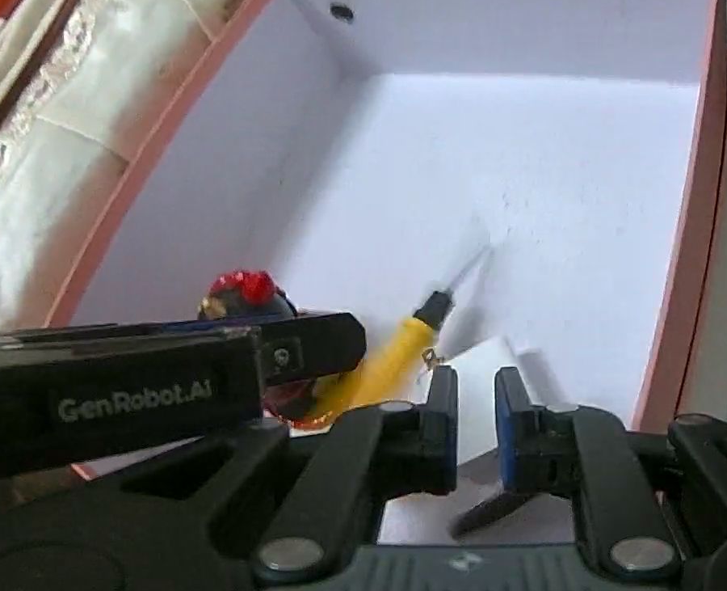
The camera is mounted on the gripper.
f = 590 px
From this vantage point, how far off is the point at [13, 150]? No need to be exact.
Roughly 14 inches from the viewpoint.
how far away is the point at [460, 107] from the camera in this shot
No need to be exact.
Depth: 16 inches.
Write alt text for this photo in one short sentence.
A black gripper reaches into a white box with pink edges that holds a yellow screwdriver and other small items.
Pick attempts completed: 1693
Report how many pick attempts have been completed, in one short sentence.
1693 pick attempts have been completed.
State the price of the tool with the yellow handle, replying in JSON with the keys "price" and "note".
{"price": null, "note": "The price can't be told from the photo."}
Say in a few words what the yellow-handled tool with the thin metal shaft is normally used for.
Turning screws.
